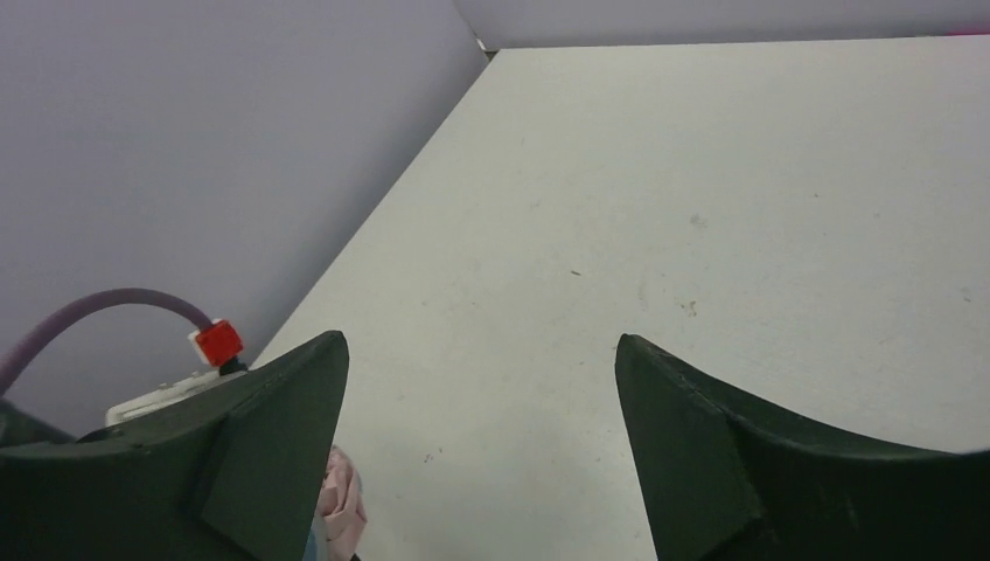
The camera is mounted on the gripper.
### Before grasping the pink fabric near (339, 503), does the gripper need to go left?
yes

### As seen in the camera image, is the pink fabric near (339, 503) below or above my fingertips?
below

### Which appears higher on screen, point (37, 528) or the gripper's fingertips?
the gripper's fingertips

